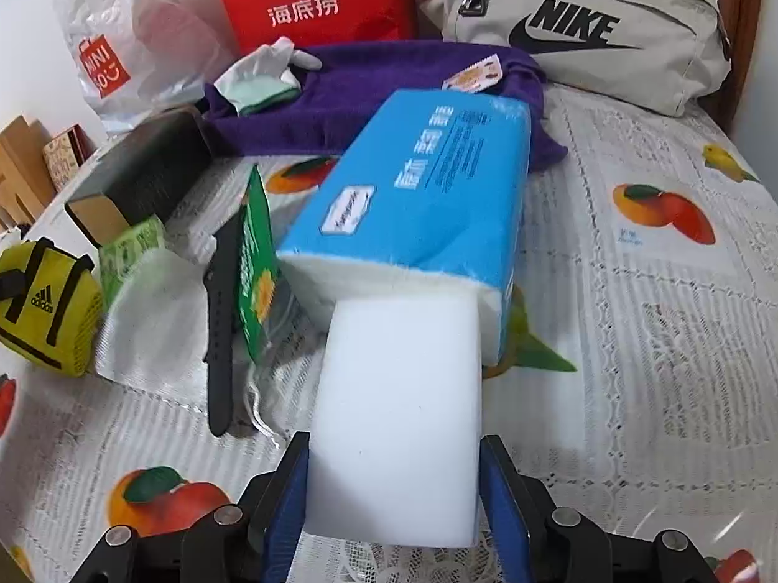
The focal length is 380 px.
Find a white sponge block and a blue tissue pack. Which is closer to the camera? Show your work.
White sponge block: at (397, 414), depth ≈ 10.8 cm
Blue tissue pack: at (418, 209), depth ≈ 13.7 cm
Depths: 10.8 < 13.7
Answer: white sponge block
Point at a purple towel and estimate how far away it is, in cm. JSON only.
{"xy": [339, 99], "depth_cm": 31.8}
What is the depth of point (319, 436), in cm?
11.0
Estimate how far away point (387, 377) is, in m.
0.11
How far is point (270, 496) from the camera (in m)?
0.08
